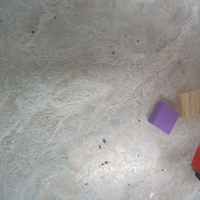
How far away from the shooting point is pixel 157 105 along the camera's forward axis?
21.0 cm

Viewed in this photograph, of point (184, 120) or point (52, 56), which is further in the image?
point (184, 120)

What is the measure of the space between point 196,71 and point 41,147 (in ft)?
0.702

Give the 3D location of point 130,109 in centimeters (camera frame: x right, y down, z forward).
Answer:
(3.9, 1.1, 21.2)

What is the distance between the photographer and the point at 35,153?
207mm

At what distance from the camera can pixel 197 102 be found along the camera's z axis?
0.204 meters

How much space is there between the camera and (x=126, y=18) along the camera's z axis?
202 millimetres

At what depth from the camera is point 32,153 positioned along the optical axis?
206mm

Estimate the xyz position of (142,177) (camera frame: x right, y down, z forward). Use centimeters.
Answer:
(5.9, 10.0, 22.2)

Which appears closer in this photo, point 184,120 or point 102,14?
point 102,14

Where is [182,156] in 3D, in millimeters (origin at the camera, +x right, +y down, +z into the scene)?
(121, 78, 225)

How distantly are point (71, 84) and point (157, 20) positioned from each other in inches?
4.95

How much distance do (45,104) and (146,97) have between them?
116 mm

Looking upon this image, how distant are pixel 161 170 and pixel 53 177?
139 mm

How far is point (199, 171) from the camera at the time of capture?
0.744ft

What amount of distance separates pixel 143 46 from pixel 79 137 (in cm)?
12.7

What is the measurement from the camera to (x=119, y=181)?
0.718 feet

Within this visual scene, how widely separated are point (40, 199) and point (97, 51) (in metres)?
0.171

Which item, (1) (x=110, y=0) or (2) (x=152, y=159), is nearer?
(1) (x=110, y=0)

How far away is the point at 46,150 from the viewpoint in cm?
20.7

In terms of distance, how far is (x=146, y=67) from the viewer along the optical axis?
209mm
